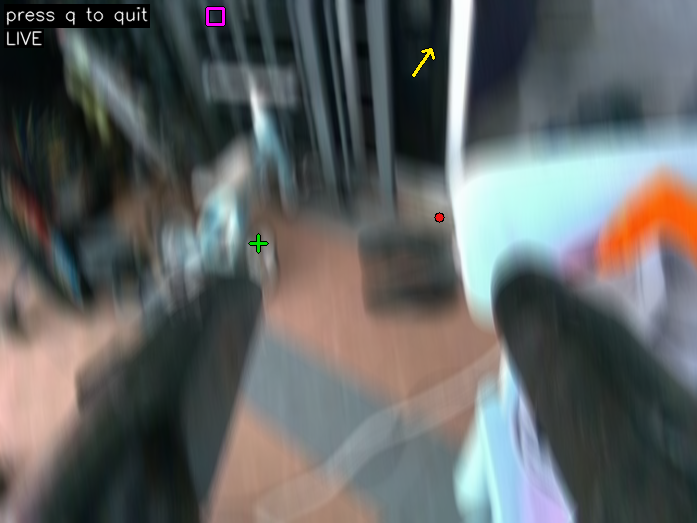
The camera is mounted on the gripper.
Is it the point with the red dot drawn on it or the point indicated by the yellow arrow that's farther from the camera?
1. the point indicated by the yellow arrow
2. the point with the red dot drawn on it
2
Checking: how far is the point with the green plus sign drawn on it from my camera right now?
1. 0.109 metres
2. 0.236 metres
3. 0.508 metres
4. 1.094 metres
4
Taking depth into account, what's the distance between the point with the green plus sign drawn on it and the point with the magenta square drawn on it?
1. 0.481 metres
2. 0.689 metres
2
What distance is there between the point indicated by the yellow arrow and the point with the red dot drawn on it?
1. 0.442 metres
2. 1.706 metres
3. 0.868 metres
1
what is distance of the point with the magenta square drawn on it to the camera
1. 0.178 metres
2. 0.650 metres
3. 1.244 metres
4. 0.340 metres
3
